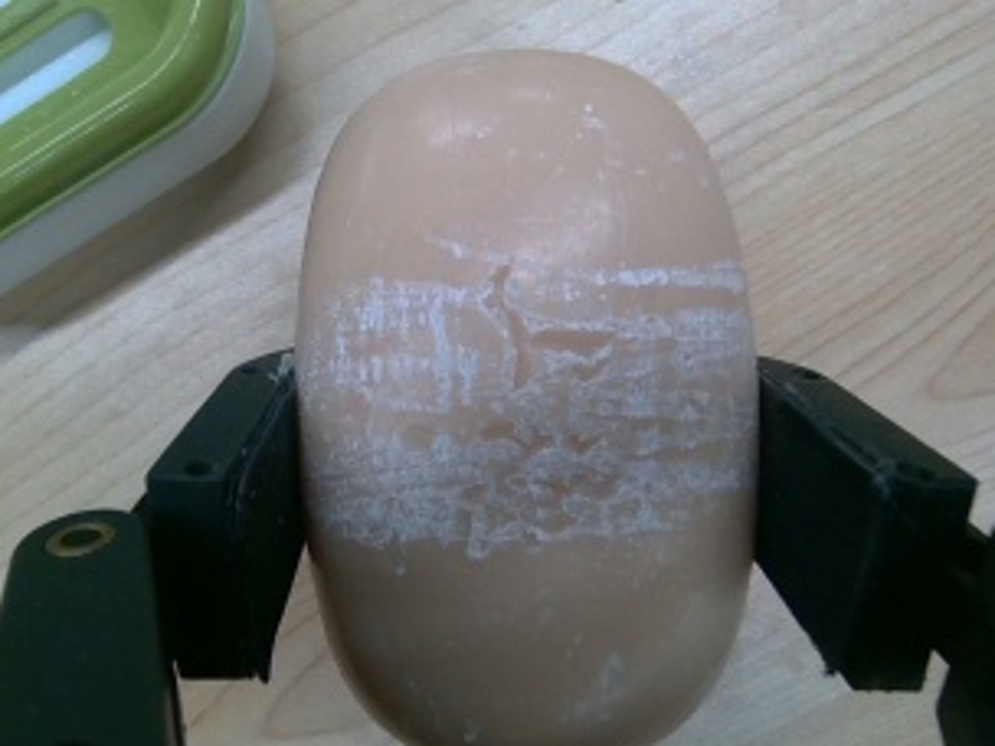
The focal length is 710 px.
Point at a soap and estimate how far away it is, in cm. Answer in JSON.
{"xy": [528, 361], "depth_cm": 6.6}
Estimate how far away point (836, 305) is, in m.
0.14
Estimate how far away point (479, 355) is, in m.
0.07
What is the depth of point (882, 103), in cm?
13.3
